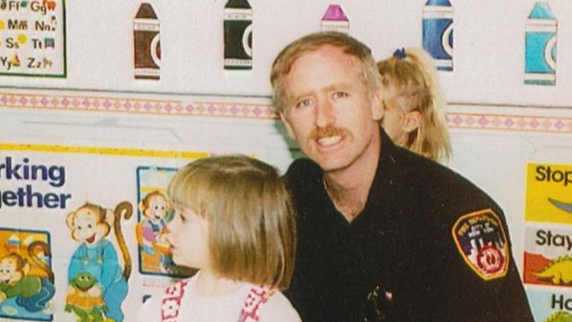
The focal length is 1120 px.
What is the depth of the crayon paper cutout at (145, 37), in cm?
199.9
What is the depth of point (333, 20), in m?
1.87
